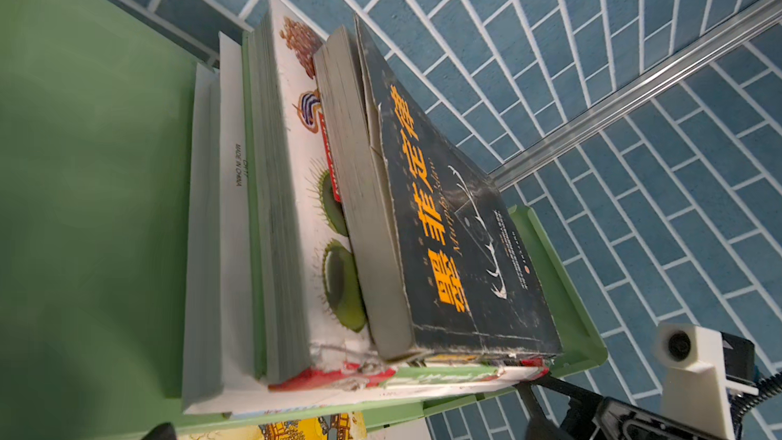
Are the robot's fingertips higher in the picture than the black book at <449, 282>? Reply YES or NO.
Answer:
NO
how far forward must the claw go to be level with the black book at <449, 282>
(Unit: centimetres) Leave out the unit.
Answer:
7.0
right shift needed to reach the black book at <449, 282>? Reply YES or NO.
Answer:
YES
